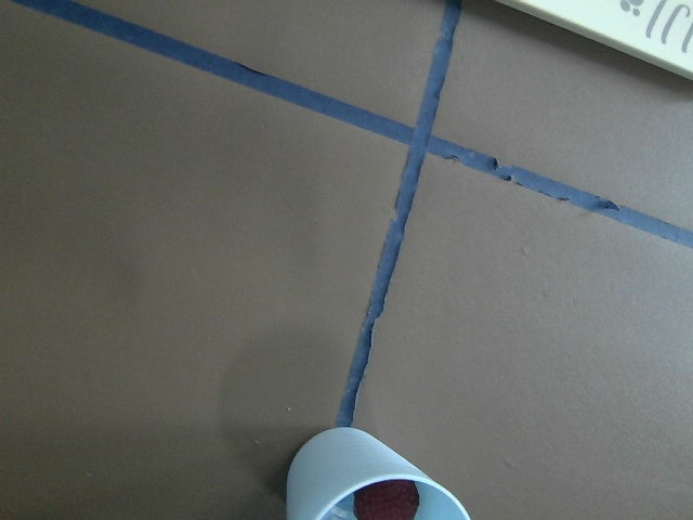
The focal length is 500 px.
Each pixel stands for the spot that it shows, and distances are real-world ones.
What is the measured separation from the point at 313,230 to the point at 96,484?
16.6 centimetres

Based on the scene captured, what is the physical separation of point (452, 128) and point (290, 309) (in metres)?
0.135

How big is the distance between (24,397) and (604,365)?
0.322 metres

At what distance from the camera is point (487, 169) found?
290 mm

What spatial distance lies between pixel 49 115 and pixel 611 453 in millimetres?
369

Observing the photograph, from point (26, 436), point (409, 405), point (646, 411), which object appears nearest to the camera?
point (26, 436)

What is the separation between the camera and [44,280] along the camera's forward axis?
0.238 m

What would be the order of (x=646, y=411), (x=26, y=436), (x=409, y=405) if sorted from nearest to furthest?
(x=26, y=436), (x=409, y=405), (x=646, y=411)

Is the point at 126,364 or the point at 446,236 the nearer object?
the point at 126,364

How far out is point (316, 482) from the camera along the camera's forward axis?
21.4 centimetres

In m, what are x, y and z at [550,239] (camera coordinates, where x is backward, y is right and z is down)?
(-0.301, 0.122, -0.014)

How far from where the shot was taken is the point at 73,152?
0.239 m

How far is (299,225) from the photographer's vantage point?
0.265m

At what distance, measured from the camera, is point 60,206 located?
23.8cm

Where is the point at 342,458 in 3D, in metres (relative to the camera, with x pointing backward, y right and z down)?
(-0.225, -0.002, 0.088)

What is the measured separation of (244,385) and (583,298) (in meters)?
0.207

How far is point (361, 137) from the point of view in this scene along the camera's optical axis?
27.1 centimetres

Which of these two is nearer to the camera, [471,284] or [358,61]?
[358,61]

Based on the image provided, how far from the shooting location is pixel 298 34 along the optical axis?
262mm

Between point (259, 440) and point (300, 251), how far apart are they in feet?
0.332

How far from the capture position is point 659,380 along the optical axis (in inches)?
12.75

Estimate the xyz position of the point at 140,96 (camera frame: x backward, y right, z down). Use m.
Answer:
(-0.245, -0.101, -0.081)

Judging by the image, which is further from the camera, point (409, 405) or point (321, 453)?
point (409, 405)
